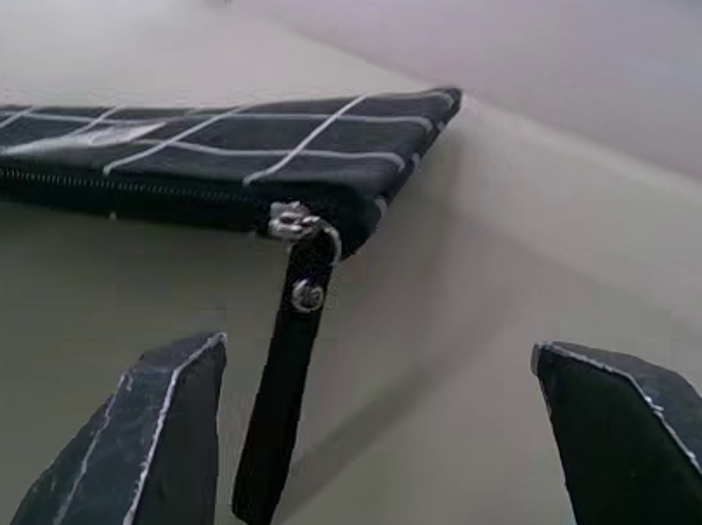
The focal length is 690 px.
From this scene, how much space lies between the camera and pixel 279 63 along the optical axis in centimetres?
28.2

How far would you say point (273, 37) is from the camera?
0.296 metres

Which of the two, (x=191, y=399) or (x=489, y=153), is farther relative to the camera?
(x=489, y=153)

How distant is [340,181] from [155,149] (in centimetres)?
6.3

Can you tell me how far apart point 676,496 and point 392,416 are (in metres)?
0.095

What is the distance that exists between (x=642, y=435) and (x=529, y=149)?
0.156m

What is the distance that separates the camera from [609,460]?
0.262ft

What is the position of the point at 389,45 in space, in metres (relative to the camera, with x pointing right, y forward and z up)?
(0.015, 0.275, 0.086)

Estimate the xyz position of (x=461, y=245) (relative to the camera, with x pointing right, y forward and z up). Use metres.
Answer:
(0.031, 0.190, 0.005)

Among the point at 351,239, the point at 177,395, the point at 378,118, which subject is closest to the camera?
the point at 177,395

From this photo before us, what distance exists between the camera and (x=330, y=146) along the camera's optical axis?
177 millimetres

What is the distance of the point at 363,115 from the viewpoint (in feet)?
0.670

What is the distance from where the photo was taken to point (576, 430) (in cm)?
9.0

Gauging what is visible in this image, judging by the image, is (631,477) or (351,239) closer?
(631,477)

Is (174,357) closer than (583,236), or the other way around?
(174,357)

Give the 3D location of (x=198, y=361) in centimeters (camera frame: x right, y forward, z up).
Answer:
(-1.8, 8.1, -1.2)

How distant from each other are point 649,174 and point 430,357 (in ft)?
0.298

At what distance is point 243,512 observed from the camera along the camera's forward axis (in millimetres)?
146

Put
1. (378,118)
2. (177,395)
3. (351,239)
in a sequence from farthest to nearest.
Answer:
(378,118), (351,239), (177,395)

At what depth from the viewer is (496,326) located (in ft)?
0.552

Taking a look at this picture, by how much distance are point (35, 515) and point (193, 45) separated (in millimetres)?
274

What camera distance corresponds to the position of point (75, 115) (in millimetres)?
246
